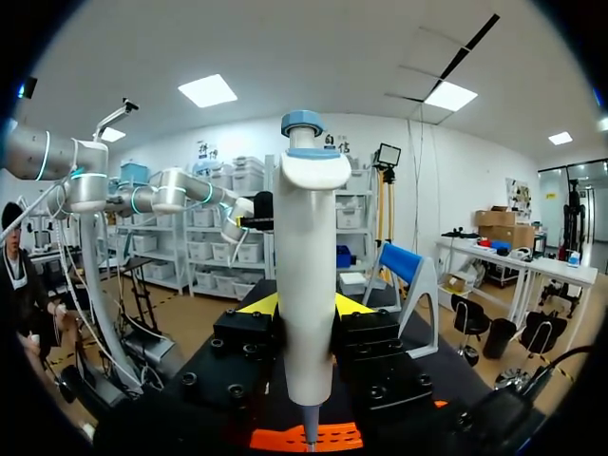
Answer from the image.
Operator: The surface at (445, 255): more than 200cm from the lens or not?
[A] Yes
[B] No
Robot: A
